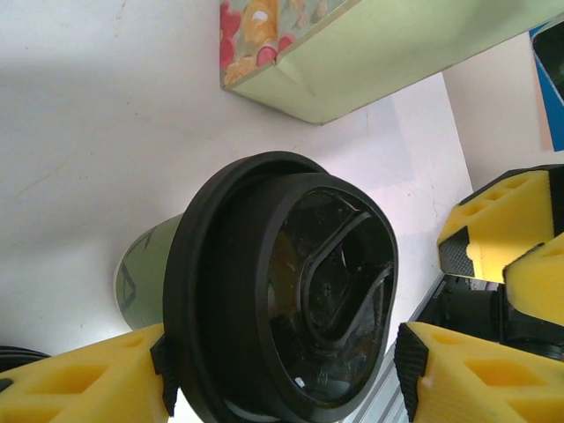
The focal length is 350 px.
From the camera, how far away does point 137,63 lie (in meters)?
0.207

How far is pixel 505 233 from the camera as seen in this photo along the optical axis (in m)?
0.154

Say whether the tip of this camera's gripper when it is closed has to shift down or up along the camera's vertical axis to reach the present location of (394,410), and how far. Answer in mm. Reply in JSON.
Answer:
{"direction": "down", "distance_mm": 171}

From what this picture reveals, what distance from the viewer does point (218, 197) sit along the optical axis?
0.093 metres

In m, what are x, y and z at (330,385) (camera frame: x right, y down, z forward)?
(0.014, 0.053, 0.104)

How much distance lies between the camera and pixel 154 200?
0.667ft

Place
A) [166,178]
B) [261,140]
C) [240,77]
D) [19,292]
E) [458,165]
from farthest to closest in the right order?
[458,165] → [261,140] → [240,77] → [166,178] → [19,292]

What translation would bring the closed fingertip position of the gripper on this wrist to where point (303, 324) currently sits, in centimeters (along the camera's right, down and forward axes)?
(0.4, -0.2, 0.6)

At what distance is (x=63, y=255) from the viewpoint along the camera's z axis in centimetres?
16.6

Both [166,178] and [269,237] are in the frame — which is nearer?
[269,237]

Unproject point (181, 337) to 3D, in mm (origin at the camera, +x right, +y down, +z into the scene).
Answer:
(-24, 30, 81)

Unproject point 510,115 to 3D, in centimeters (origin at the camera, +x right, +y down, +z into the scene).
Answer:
(40.3, -16.8, 60.6)

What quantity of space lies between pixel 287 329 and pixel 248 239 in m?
0.029

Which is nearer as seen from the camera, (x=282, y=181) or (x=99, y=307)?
(x=282, y=181)

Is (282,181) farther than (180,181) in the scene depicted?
No

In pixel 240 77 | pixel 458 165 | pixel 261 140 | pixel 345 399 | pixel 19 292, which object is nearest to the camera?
pixel 345 399

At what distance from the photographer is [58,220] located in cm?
16.7

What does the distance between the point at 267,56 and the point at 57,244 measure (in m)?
0.160

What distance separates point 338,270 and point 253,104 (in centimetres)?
18.6

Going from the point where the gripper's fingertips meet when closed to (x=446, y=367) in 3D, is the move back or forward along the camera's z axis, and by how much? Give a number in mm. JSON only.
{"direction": "back", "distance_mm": 28}

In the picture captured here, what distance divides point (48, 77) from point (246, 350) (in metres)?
0.174

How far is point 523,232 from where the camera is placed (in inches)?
6.09

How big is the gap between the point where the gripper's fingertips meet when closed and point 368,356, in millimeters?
42

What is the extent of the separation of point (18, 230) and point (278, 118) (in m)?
0.196

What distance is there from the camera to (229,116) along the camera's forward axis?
0.252 metres

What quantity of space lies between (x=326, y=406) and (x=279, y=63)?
0.191m

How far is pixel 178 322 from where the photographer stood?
0.082m
